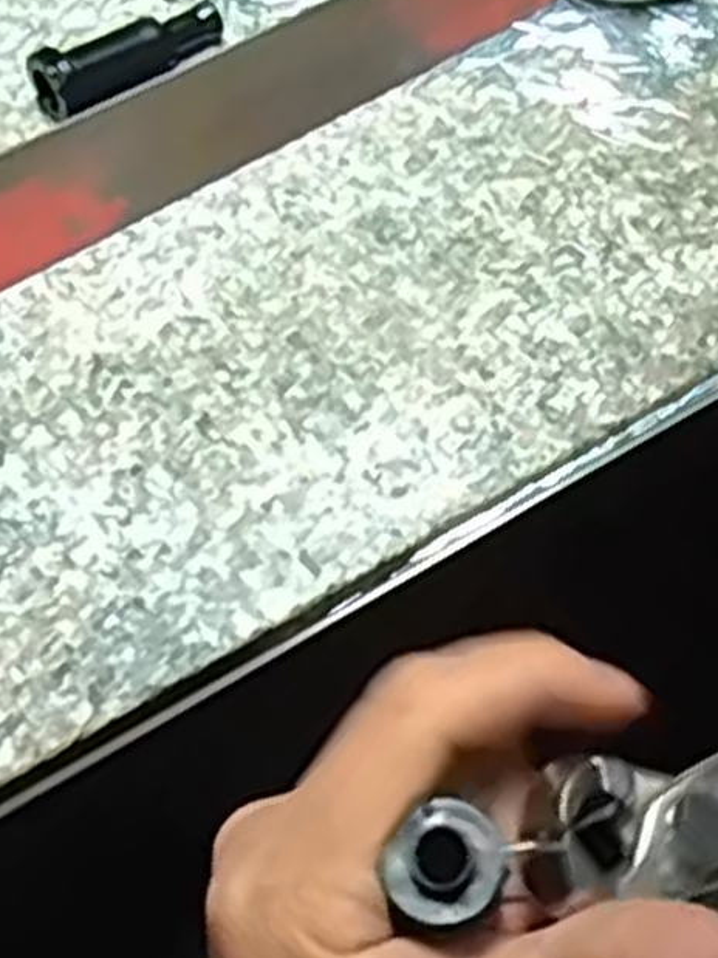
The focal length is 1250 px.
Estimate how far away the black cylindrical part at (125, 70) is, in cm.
42.0
